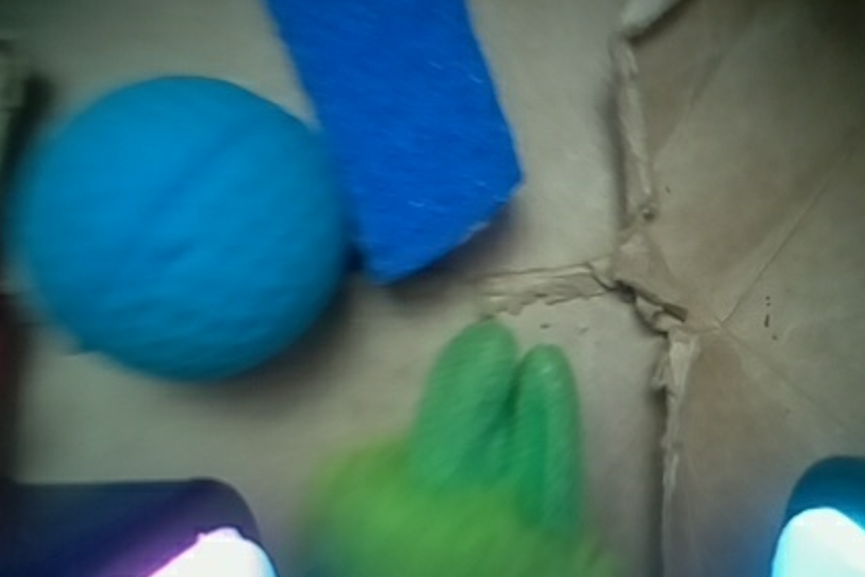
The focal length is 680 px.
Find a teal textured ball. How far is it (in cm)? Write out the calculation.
Pixel: (178, 217)
Edges: (11, 228), (344, 228)
Span in pixels = 344 - 11 = 333 px
Actual span ≈ 3.9 cm
Distance = focal length × actual span / span in pixels = 680 × 3.9 / 333 = 8.0 cm
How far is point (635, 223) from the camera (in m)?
0.105
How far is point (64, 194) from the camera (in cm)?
7.3
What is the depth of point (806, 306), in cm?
11.4
